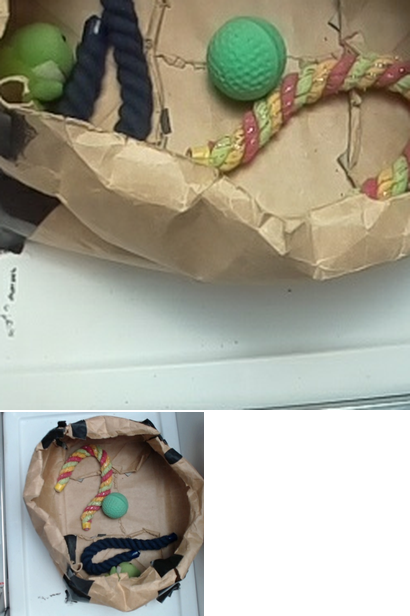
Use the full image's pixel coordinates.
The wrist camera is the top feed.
How far from the camera would you say the paler yellow-green toy located at (28, 59) is?
Answer:
26.5 cm.
Estimate depth: the green ball located at (248, 59).
Answer:
27.4 cm.
Judging by the image, how wide do you think the green ball located at (248, 59) is?
Answer:
4.2 cm.
Length of the straight line joining the green ball located at (248, 59) and the paler yellow-green toy located at (28, 59)?
Answer:
11.0 cm.
